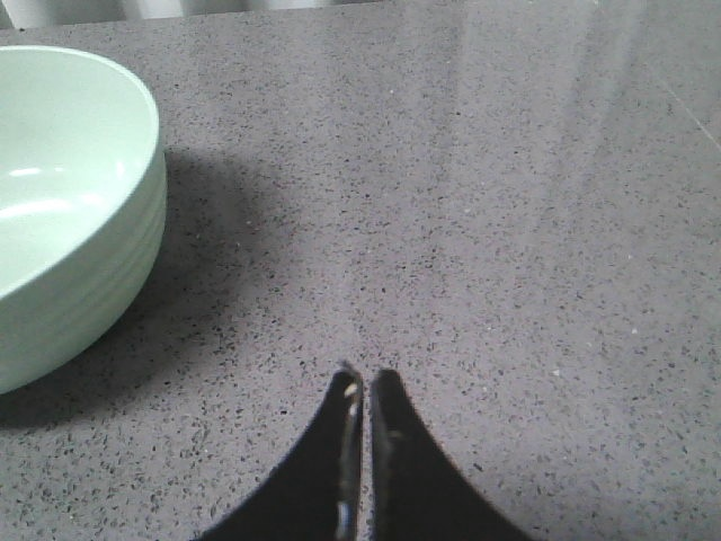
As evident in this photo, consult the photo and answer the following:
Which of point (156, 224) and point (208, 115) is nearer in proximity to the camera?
point (156, 224)

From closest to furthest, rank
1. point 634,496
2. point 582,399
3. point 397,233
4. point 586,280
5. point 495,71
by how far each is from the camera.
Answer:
point 634,496 < point 582,399 < point 586,280 < point 397,233 < point 495,71

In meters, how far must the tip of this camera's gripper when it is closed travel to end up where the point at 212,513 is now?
0.146

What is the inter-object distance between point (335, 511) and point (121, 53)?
51.6 cm

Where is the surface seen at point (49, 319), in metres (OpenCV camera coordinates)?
(-0.117, 0.022, 0.206)

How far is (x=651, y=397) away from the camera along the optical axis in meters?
0.256

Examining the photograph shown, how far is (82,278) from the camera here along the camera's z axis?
0.683 feet

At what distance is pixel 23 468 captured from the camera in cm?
24.2

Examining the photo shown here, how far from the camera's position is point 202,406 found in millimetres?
260

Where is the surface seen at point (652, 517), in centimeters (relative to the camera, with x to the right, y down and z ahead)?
(11.5, 10.3, 22.1)

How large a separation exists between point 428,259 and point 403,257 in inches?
0.56

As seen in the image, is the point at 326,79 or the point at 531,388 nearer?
the point at 531,388

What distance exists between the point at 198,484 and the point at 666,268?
0.865 ft

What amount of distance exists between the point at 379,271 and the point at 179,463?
14.0 cm

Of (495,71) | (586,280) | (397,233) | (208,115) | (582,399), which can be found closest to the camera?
(582,399)

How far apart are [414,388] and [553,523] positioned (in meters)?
0.079

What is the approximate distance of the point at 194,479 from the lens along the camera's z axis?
0.777 feet

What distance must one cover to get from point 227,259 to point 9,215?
0.430ft

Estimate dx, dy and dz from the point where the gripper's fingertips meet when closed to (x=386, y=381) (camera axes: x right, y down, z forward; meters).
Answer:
(0.004, -0.007, -0.008)

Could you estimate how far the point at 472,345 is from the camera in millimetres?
278

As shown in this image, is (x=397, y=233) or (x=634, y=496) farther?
(x=397, y=233)

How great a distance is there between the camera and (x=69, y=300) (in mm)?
208

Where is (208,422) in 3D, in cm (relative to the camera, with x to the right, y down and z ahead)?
(-7.1, 7.5, 25.4)

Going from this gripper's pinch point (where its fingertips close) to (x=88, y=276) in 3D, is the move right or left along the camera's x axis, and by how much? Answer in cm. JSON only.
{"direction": "left", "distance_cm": 10.5}

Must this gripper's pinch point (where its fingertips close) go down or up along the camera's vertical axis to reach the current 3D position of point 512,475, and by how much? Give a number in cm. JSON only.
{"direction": "down", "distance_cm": 5.9}

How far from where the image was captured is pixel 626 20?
0.504 m

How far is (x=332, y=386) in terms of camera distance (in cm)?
10.8
